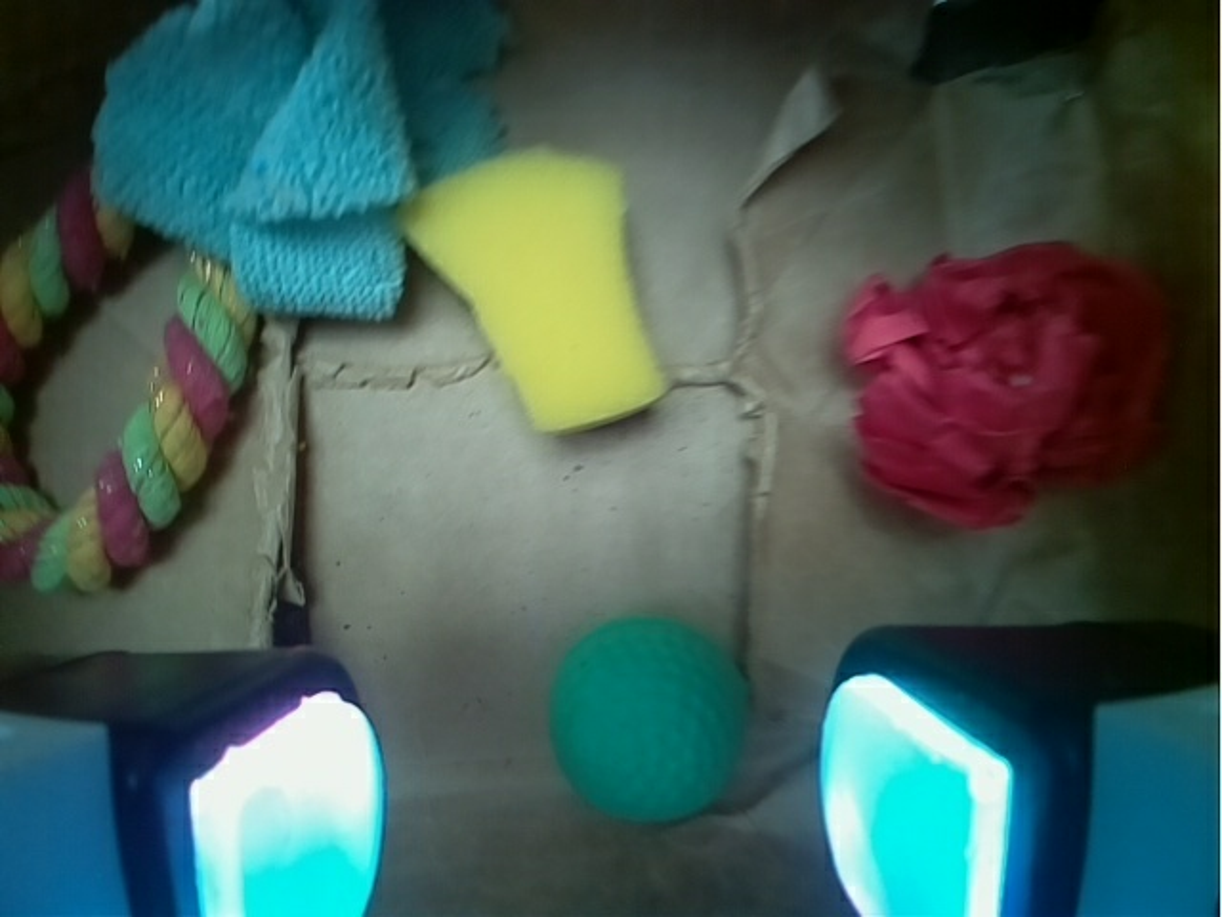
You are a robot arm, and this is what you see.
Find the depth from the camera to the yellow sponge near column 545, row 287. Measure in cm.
11.9 cm.
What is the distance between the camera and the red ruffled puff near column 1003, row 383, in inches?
4.1 in.
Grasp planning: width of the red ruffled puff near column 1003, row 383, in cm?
5.4 cm.
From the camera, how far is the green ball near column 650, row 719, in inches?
4.5 in.
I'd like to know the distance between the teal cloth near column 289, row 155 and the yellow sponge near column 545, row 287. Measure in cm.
4.9 cm.
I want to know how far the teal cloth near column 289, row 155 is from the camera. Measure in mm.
102 mm.
